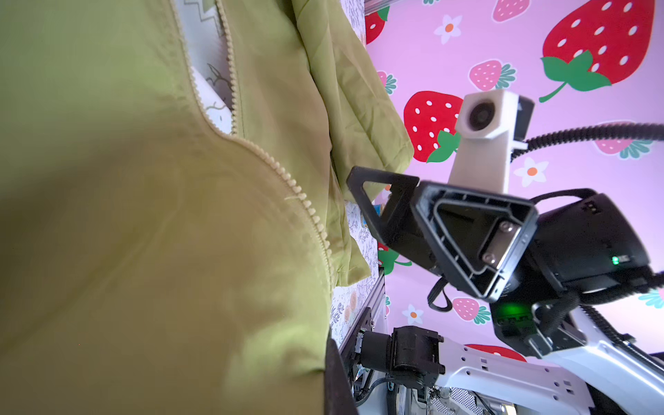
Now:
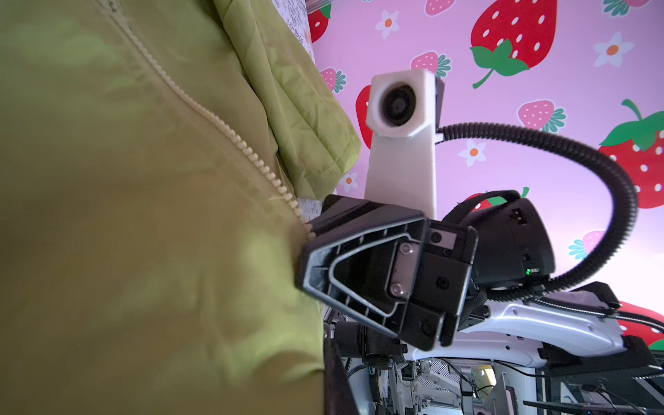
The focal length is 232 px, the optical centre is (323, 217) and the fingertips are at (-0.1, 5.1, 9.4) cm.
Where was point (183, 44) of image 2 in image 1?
[261, 38]
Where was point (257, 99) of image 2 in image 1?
[320, 97]
